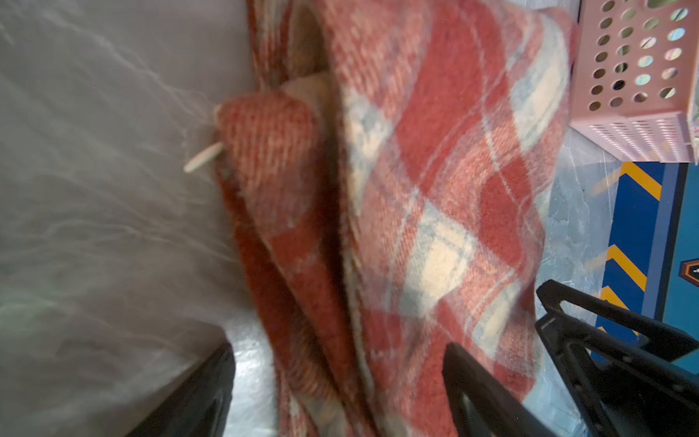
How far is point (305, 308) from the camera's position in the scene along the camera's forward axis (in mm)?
71

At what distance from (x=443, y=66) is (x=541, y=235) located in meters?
0.157

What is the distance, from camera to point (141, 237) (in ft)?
0.251

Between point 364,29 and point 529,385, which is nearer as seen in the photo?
point 364,29

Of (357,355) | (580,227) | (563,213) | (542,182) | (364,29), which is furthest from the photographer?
(580,227)

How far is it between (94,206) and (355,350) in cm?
8.5

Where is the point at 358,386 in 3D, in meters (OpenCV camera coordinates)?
(0.003, 0.047, 0.076)

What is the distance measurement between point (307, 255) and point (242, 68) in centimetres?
6.9

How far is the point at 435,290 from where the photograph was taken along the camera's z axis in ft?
0.364

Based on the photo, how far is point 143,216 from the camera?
7.6cm

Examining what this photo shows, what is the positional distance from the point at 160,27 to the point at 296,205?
0.226 ft

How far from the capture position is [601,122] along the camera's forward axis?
0.859 ft

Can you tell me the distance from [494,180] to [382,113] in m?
0.091

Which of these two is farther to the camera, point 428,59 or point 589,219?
point 589,219

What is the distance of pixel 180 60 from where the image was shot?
0.077m

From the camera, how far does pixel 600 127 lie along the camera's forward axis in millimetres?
277

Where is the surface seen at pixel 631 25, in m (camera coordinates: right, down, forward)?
(0.260, -0.167, 0.239)

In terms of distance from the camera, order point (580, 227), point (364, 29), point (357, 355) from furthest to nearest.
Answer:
1. point (580, 227)
2. point (357, 355)
3. point (364, 29)

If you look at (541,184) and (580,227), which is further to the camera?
(580,227)

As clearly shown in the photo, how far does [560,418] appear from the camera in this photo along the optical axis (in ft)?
1.393

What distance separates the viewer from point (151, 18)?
0.235 feet

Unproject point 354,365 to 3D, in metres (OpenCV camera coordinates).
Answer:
(0.001, 0.041, 0.075)

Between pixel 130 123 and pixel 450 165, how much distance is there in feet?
0.350
